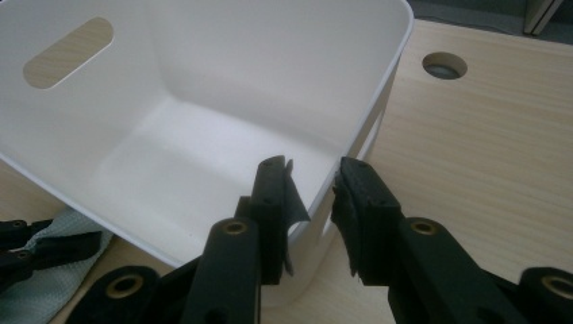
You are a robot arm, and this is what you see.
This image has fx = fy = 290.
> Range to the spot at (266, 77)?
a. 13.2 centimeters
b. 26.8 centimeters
b.
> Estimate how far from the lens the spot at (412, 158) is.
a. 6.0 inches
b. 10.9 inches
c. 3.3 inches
b.
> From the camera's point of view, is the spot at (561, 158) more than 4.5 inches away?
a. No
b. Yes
b.
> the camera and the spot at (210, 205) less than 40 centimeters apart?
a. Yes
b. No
a.
